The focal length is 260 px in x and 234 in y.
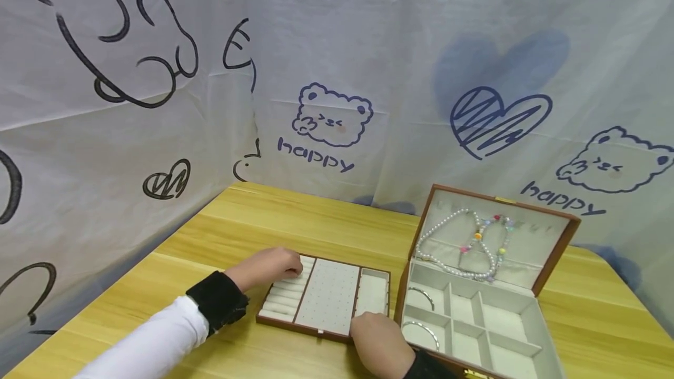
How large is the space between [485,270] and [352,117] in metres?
0.44

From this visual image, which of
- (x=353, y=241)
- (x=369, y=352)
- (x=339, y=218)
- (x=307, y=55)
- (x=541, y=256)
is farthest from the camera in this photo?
(x=339, y=218)

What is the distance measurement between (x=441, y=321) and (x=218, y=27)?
2.425 ft

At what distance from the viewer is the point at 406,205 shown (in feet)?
2.35

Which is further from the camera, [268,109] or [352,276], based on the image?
[268,109]

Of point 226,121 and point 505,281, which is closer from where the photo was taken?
point 505,281

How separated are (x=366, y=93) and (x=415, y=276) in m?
0.43

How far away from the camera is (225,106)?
0.62 metres

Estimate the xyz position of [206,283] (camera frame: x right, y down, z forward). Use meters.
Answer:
(-0.187, 0.147, 0.374)

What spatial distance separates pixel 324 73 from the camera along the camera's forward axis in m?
0.55

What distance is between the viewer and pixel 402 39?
18.70 inches

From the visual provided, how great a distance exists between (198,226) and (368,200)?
0.43 meters

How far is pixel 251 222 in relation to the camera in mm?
637

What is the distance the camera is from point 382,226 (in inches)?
27.23

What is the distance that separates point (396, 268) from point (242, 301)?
0.31 meters

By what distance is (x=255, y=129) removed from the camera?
0.68m

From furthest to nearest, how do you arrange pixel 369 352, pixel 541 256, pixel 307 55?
pixel 307 55
pixel 541 256
pixel 369 352

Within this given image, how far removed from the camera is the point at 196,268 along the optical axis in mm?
500

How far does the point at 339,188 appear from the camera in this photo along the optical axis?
2.417ft

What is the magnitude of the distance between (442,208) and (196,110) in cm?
53.4

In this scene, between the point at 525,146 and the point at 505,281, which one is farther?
the point at 525,146

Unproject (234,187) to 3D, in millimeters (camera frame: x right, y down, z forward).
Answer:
(-300, -6, 757)

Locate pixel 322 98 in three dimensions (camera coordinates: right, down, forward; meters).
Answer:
(-0.036, -0.225, 0.589)
